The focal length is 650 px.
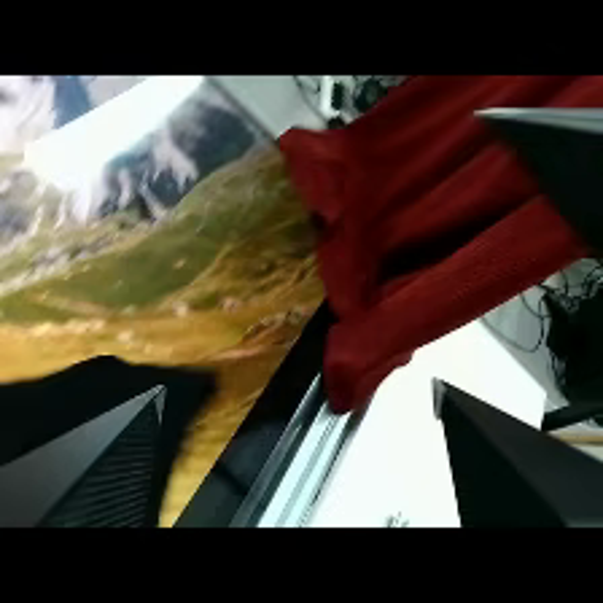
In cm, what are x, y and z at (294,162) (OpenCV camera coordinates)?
(1.7, -19.1, 82.8)

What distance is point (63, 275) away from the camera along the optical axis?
55.8cm

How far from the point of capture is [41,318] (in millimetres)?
529

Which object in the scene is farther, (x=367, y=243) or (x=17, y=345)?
(x=367, y=243)

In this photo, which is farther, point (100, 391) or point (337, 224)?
point (337, 224)

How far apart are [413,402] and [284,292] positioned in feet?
0.662

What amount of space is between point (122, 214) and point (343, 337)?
0.266 m

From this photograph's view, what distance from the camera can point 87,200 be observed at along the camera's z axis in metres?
0.613

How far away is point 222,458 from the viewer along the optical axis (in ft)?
1.907

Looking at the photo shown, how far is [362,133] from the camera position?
2.902ft

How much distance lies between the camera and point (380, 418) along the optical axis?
712 mm

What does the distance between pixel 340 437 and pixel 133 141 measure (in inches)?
15.00

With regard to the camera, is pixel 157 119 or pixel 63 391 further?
pixel 157 119

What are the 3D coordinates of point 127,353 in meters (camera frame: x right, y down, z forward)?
(-0.134, 0.037, 0.563)

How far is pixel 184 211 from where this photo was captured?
2.238 feet

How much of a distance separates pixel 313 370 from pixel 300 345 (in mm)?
30

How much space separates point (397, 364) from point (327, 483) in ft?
0.544

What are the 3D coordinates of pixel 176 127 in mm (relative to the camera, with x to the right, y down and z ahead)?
(-119, -209, 732)

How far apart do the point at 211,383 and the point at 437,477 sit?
295 mm

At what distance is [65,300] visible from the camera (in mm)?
551

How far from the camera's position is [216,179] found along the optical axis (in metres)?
0.735
